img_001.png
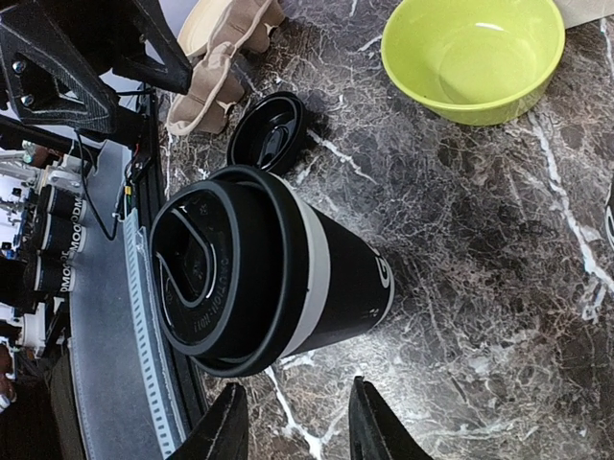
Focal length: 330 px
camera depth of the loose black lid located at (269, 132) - 30.5 cm
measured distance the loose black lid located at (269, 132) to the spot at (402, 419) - 26.5 cm
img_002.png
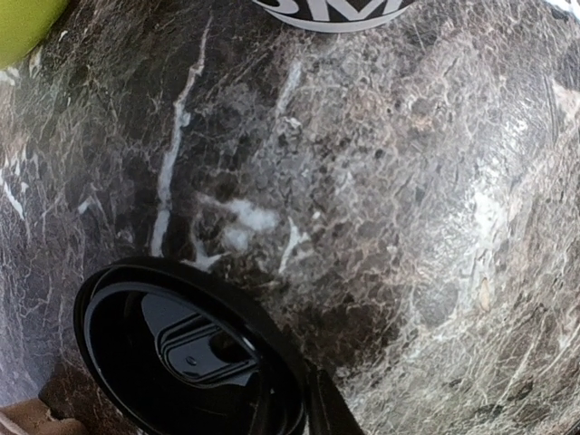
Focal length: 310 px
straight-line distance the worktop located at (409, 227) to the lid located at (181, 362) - 9.2 cm
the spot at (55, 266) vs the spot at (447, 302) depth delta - 3.1 cm
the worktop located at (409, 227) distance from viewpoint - 8.8 cm
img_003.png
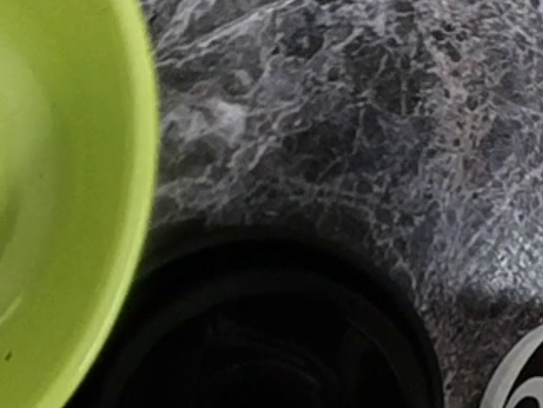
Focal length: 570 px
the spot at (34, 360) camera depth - 7.8 cm
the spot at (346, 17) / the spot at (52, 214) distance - 8.4 cm
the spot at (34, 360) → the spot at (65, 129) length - 4.4 cm
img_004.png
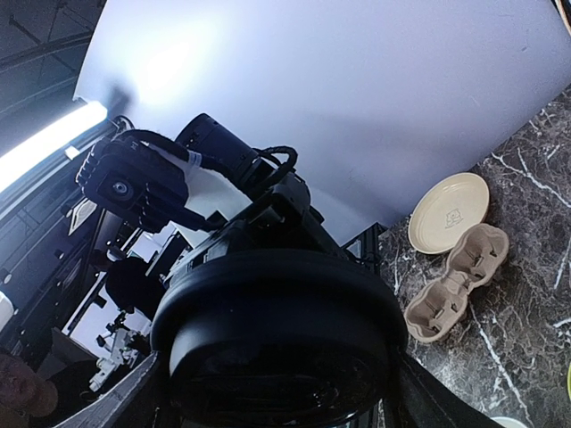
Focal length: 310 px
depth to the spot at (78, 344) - 225.9 cm
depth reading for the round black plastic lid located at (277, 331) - 6.9 cm
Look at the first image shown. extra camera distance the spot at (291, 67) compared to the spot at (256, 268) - 20.8 cm
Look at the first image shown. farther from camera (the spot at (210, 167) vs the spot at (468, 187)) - The spot at (210, 167)
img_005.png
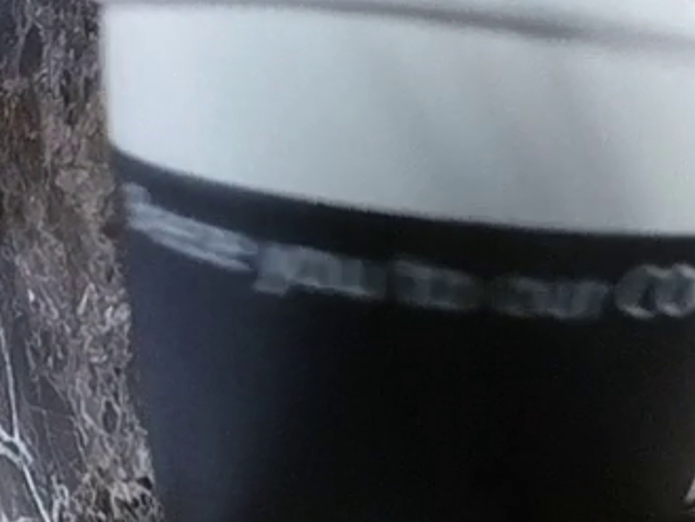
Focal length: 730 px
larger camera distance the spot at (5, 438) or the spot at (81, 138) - The spot at (5, 438)
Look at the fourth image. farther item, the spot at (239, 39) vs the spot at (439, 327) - The spot at (239, 39)
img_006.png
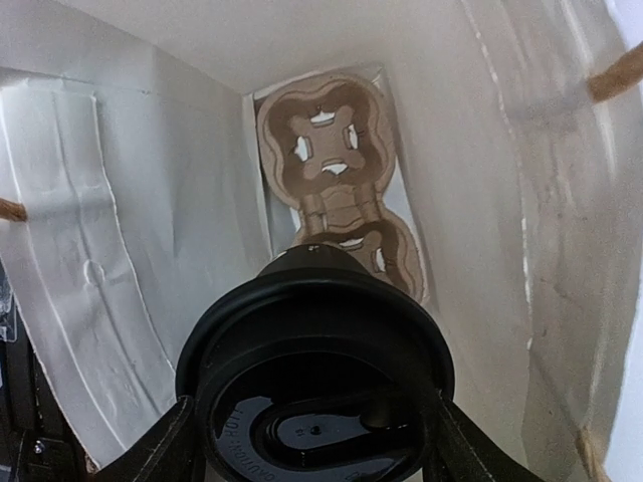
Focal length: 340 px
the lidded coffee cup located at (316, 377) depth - 7.8 cm
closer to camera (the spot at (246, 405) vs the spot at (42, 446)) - The spot at (246, 405)
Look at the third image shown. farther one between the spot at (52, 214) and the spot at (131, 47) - The spot at (52, 214)
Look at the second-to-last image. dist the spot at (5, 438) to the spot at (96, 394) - 7.1 cm
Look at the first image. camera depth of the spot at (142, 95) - 57.9 cm
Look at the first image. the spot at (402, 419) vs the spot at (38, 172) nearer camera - The spot at (402, 419)
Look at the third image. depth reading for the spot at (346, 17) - 13.7 cm
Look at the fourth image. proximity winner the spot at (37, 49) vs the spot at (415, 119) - The spot at (415, 119)
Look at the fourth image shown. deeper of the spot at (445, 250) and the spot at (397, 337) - The spot at (445, 250)
